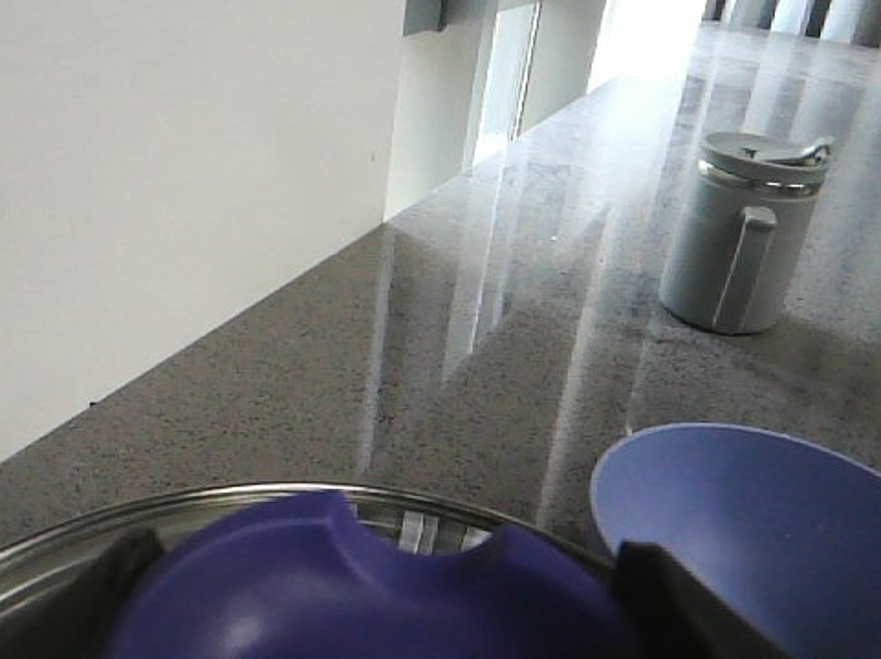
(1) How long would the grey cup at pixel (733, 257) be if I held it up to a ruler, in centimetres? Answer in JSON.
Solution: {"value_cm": 14.2}
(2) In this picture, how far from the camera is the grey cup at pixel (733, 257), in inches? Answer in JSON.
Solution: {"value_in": 23.6}
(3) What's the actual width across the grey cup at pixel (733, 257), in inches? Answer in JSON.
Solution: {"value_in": 3.0}
